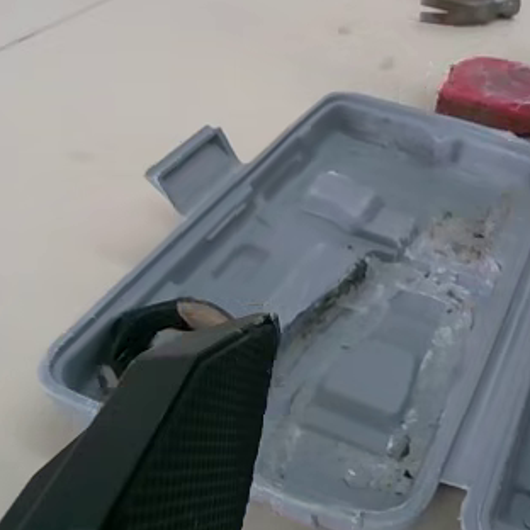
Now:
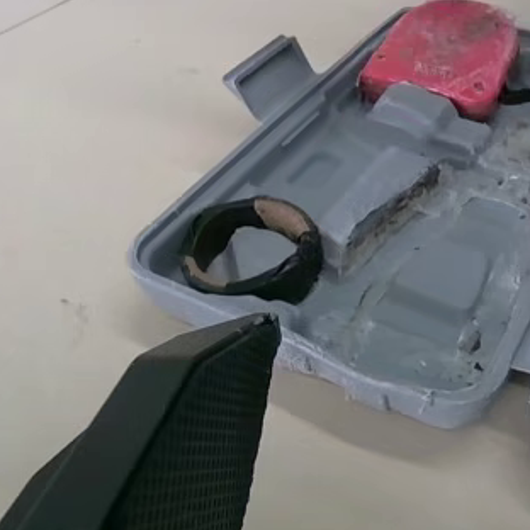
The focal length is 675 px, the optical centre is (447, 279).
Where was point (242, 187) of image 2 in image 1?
[164, 287]
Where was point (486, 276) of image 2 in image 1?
[414, 377]
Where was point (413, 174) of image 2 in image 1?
[341, 271]
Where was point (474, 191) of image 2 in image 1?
[401, 284]
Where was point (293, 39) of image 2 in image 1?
[218, 130]
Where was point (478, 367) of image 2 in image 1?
[407, 475]
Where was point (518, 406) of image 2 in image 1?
[448, 520]
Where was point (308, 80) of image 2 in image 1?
[234, 171]
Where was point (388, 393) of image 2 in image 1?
[317, 514]
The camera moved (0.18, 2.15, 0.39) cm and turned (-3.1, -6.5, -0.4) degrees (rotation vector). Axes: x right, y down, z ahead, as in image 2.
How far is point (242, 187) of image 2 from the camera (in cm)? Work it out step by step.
In image 1: (164, 287)
Lens distortion: small
With the camera's turn undone = (164, 287) rotated by (3.1, 6.5, 0.4) degrees = (250, 249)
Shift in y = 249 - 187 = 62 px
Pixels from centre = 249 - 279 = -30 px
Depth = (focal length * move down - pixels from centre * move ahead) / shift = (675 * 2.15 - (-30) * 0.39) / 62 = (1451.25 - (-11.7)) / 62 = 1462.95 / 62 = 23.6 cm
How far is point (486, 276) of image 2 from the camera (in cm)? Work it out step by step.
In image 1: (414, 377)
Lens distortion: small
With the camera's turn undone = (414, 377) rotated by (3.1, 6.5, 0.4) degrees = (490, 340)
Shift in y = 340 - 276 = 64 px
Pixels from centre = 340 - 279 = 61 px
Depth = (focal length * move down - pixels from centre * move ahead) / shift = (675 * 2.15 - 61 * 0.39) / 64 = (1451.25 - 23.79) / 64 = 1427.46 / 64 = 22.3 cm
